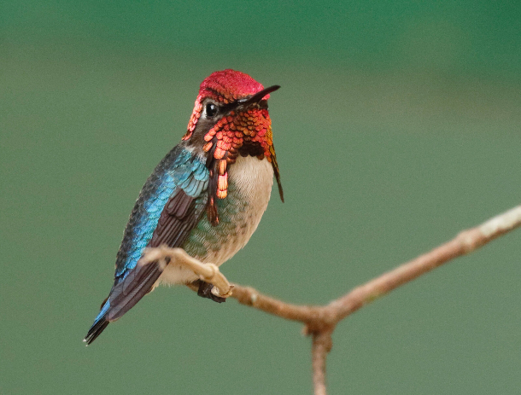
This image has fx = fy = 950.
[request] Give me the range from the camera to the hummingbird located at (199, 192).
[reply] Close to 5.7 inches.
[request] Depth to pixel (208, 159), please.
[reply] Depth: 5.6 inches.
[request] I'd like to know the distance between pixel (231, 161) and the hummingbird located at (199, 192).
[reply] Roughly 0.3 inches.
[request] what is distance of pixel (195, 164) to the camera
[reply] The camera is 5.6 inches from pixel (195, 164).
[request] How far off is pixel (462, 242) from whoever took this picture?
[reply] It's about 6.8 inches away.
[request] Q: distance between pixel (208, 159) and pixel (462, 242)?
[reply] I'd say 2.2 inches.
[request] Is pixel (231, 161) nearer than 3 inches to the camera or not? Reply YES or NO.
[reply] NO
